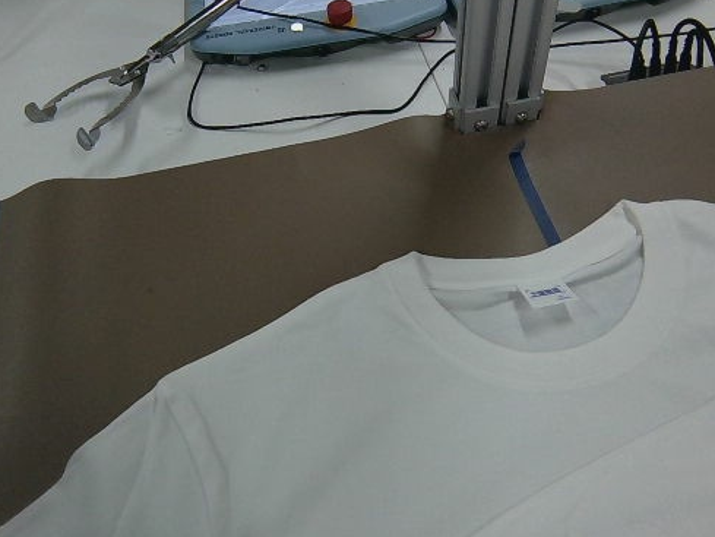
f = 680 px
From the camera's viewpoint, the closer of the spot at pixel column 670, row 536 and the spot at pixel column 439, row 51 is the spot at pixel column 670, row 536.
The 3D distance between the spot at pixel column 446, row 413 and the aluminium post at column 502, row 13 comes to 264 mm.
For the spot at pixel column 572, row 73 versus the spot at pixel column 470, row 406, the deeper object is the spot at pixel column 572, row 73.
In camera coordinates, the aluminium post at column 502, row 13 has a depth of 451 mm.
